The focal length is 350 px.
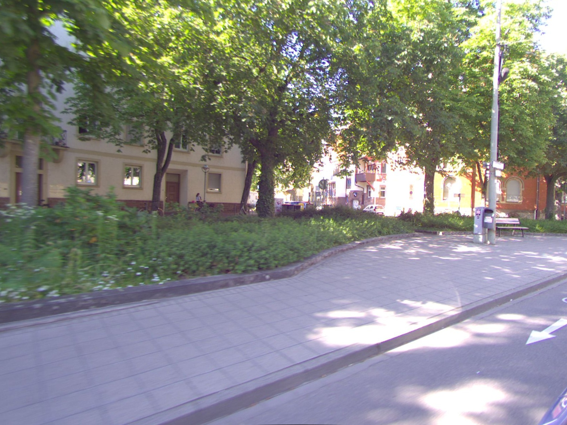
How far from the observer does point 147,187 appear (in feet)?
86.9

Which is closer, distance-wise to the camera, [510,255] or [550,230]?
[510,255]

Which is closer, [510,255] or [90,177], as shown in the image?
[510,255]

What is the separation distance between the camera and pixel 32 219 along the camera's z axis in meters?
5.68

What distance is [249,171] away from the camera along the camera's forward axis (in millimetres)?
27671

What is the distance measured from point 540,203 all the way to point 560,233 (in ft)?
71.5

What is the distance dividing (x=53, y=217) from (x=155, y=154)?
72.4 ft

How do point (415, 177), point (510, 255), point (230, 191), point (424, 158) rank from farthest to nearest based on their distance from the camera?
point (415, 177)
point (230, 191)
point (424, 158)
point (510, 255)

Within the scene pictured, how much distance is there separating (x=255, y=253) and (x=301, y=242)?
4.78 ft

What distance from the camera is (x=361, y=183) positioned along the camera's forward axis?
59.7 metres

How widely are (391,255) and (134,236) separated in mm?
5777

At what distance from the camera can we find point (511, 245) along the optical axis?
1220cm

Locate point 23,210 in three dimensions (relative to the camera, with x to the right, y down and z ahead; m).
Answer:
(-3.90, -0.03, 5.48)

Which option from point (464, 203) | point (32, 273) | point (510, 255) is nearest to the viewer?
point (32, 273)

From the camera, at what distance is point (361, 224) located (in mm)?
12044

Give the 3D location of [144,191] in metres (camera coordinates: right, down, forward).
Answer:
(-10.18, -1.52, 26.36)

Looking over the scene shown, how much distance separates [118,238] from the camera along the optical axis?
5971 mm

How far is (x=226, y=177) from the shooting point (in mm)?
30900

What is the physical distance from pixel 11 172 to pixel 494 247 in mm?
23818

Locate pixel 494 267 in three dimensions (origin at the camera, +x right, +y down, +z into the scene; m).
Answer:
(4.83, 1.21, 7.84)

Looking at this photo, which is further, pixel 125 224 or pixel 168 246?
pixel 125 224

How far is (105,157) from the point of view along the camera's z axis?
24189 mm

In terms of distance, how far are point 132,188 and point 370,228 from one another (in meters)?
19.7
